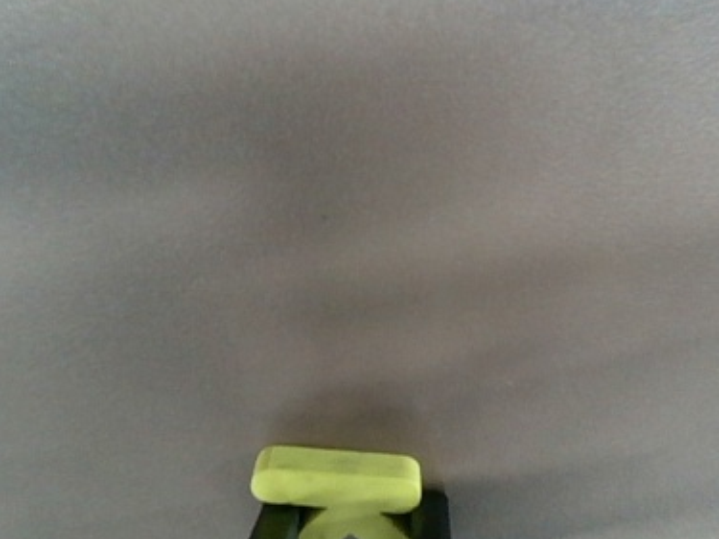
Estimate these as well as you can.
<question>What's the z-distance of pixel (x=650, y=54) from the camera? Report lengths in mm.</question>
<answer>Close to 119 mm.</answer>
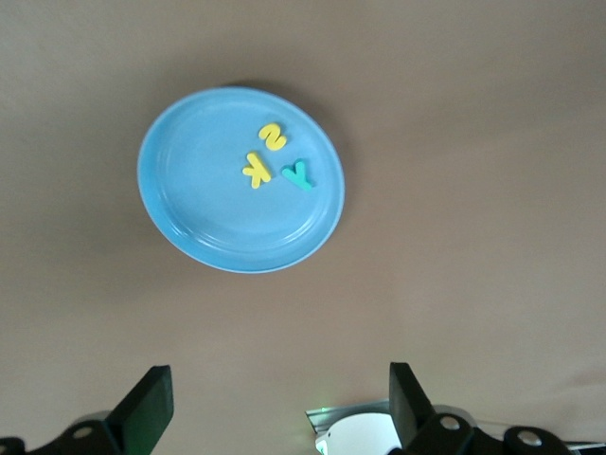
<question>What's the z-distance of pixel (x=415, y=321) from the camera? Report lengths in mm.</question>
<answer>Close to 488 mm.</answer>
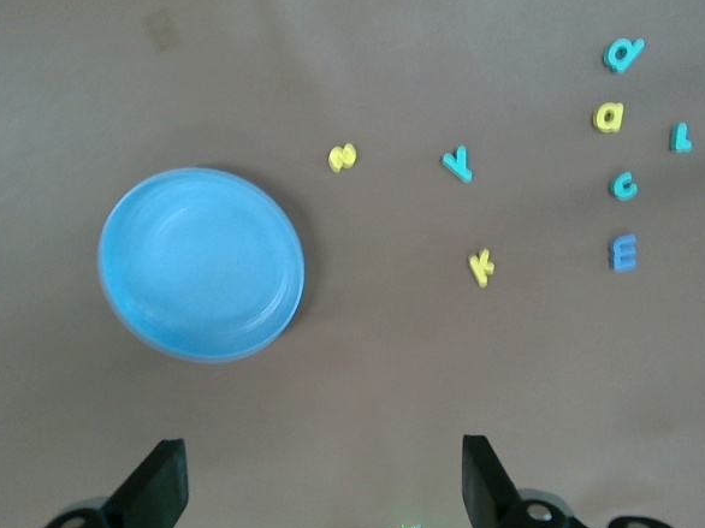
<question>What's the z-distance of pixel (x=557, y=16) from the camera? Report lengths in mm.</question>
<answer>Close to 417 mm.</answer>
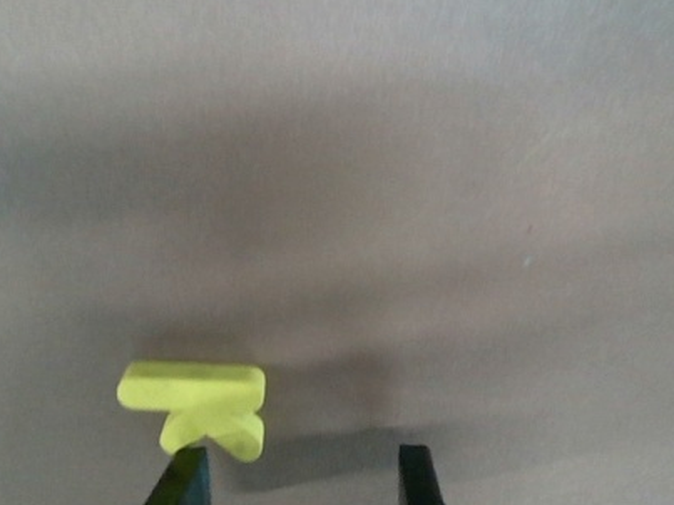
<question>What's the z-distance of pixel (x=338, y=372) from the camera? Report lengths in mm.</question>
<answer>Close to 159 mm.</answer>
